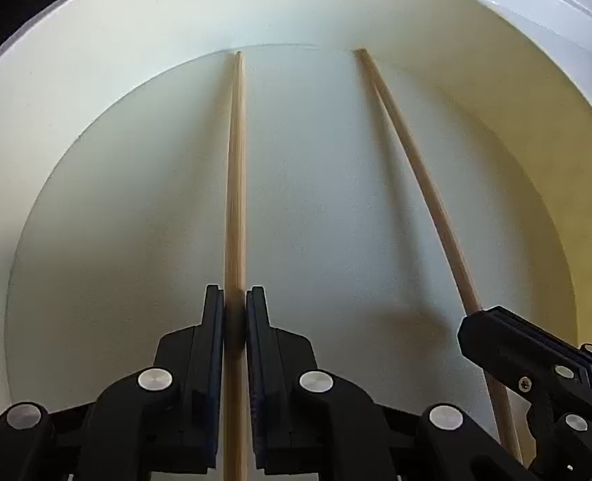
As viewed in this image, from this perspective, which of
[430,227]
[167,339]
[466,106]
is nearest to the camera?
[167,339]

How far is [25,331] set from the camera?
11.8 cm

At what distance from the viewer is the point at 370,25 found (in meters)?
0.185

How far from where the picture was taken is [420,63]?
200mm

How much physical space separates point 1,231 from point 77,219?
29mm

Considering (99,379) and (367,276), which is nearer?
(99,379)

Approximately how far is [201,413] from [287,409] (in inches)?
0.67

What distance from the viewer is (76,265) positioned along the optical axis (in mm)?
131

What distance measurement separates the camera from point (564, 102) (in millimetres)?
173

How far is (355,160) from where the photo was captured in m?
0.177

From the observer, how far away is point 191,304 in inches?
5.45

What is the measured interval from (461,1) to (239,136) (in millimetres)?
125

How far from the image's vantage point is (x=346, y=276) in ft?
0.520

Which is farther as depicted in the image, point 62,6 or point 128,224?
point 128,224

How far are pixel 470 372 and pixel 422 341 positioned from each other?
28 millimetres

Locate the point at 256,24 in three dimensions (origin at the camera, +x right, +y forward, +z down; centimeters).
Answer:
(-1.6, 17.2, -9.7)

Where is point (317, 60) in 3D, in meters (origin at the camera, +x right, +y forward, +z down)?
(0.012, 0.190, -0.086)

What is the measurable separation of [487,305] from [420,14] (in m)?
0.139

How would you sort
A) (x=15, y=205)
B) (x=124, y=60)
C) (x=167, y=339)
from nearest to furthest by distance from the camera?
(x=167, y=339) < (x=15, y=205) < (x=124, y=60)

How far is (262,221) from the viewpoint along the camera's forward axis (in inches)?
6.15

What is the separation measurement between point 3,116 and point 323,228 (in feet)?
0.394

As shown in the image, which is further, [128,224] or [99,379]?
[128,224]

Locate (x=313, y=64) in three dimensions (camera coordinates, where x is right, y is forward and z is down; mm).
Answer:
(10, 189, -83)
